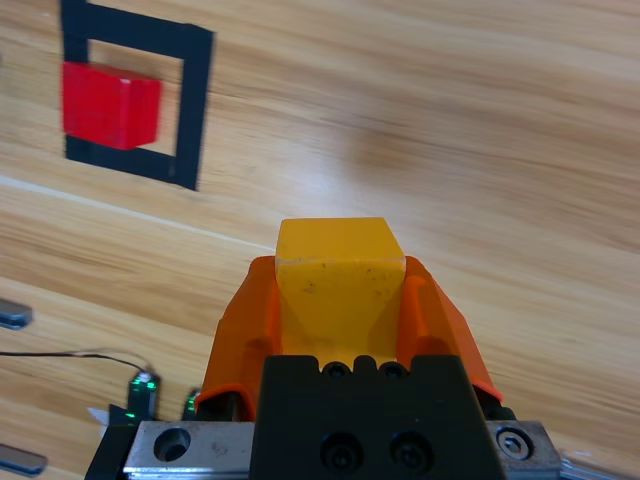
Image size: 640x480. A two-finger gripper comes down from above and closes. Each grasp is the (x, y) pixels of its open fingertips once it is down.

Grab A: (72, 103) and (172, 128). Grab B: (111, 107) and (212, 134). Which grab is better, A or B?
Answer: A

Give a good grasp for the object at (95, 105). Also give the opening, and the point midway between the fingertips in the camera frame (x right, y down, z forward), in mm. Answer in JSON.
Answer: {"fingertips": [[85, 41], [156, 165]], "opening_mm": 83, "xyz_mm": [-126, -91, 249]}

